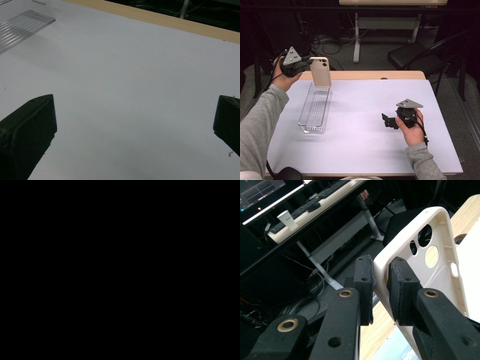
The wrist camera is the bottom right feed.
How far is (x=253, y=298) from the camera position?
1518 millimetres

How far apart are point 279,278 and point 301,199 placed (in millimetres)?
815

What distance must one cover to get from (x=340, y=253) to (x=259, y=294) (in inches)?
37.47

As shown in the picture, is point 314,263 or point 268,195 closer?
point 268,195

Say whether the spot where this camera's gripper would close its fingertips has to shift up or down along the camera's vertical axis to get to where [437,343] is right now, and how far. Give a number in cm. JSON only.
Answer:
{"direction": "down", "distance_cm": 2.3}

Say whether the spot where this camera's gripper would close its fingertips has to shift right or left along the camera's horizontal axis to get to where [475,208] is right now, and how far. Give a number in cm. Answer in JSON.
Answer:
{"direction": "right", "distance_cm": 35.6}

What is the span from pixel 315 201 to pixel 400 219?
643mm

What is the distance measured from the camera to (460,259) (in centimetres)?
36.9

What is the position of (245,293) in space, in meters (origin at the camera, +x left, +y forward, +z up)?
(0.993, 1.468, -0.206)

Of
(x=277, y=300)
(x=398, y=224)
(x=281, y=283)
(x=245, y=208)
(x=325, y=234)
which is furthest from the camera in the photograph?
(x=325, y=234)

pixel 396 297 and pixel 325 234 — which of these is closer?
pixel 396 297

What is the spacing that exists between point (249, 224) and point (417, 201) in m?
1.233

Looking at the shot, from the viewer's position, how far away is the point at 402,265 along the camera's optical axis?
0.311 ft

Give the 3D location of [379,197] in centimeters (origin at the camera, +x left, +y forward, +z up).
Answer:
(-21.1, 176.2, 79.0)

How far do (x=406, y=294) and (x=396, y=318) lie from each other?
0.016 meters

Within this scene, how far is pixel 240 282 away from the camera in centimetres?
76.7

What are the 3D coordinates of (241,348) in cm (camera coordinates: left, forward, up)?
(82.2, 118.0, -54.8)

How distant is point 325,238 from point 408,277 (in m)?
1.745

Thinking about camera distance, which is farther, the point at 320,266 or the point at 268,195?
the point at 320,266

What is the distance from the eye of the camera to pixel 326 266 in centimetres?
178.6

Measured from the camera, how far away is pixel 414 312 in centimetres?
8.0

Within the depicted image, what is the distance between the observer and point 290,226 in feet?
3.383

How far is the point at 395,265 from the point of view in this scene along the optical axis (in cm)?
9.5

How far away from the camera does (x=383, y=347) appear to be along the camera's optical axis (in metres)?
0.315

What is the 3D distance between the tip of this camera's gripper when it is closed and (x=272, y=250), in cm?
82.5

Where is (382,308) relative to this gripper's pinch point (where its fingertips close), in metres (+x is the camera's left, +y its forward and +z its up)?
(-0.040, 0.295, -0.095)

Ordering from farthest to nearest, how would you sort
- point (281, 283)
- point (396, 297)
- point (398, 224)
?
point (281, 283)
point (398, 224)
point (396, 297)
